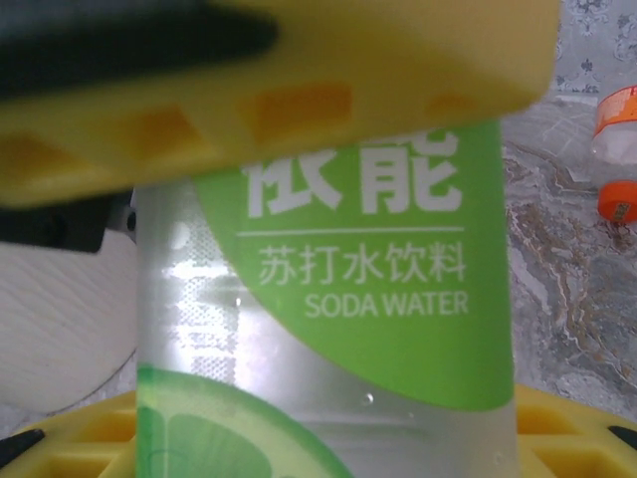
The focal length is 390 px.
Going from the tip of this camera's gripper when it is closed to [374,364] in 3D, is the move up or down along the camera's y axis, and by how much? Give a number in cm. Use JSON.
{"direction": "up", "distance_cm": 1.9}

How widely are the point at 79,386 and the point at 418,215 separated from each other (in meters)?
0.48

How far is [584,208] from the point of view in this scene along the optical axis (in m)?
0.33

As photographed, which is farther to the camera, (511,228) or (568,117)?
(568,117)

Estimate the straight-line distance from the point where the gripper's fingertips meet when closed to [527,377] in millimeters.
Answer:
226

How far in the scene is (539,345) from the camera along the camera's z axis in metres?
0.27

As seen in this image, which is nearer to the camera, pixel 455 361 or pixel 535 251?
pixel 455 361

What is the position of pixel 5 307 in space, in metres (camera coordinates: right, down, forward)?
(-0.277, 0.060, 0.339)

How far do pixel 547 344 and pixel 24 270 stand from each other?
43.2 centimetres

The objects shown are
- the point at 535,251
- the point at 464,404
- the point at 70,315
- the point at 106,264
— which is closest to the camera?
the point at 464,404

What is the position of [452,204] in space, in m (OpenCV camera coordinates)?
(0.018, -0.005, 0.052)

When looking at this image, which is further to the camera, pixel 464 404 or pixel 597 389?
pixel 597 389

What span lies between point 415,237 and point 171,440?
0.137 feet

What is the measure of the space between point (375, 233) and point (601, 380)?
27.1 centimetres

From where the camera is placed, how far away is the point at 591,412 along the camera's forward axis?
0.218 feet

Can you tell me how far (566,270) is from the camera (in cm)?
29.8

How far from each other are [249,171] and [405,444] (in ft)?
0.13

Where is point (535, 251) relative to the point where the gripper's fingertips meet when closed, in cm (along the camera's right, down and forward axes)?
(17.8, -2.5, 22.7)

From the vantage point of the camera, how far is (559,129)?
0.40 metres

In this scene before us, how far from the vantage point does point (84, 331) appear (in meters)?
0.40

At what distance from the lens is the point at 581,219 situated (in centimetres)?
32.1

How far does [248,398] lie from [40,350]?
16.74 inches

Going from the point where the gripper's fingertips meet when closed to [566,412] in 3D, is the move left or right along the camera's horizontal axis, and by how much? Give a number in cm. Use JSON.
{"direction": "right", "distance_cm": 4.2}

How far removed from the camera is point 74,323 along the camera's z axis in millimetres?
387

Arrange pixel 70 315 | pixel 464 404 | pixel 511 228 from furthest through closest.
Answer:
pixel 70 315
pixel 511 228
pixel 464 404

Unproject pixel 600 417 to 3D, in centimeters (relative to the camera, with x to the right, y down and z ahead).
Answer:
(4.7, 3.0, 6.5)

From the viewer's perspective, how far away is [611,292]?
0.27 metres
